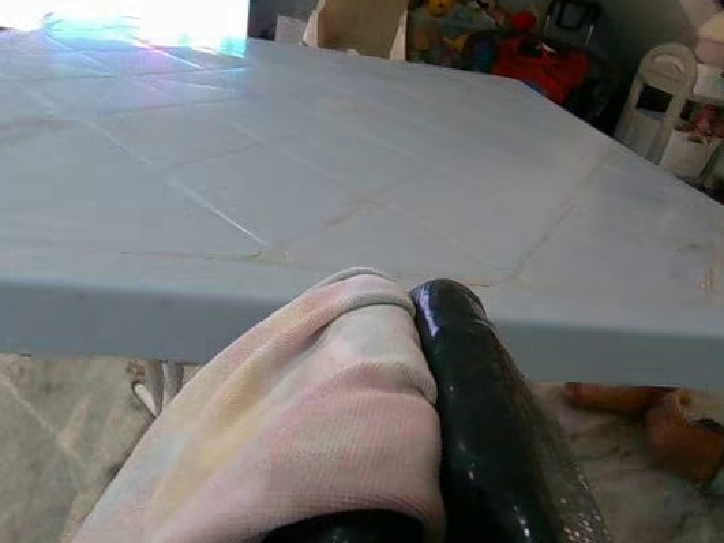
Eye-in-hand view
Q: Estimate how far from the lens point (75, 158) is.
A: 0.338 m from the camera.
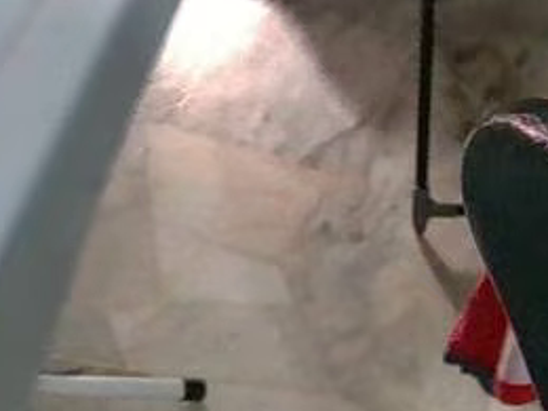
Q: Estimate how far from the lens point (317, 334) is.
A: 1.076 m from the camera.
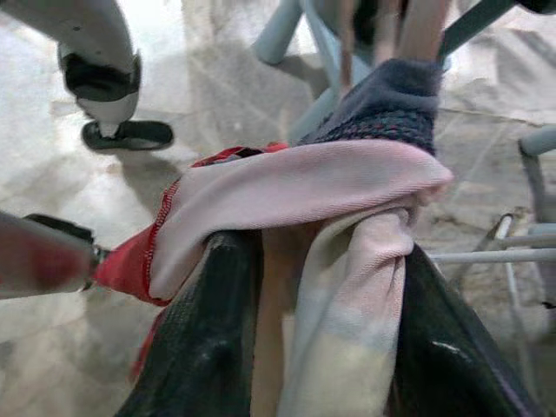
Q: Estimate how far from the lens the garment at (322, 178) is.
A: 0.074 m from the camera.
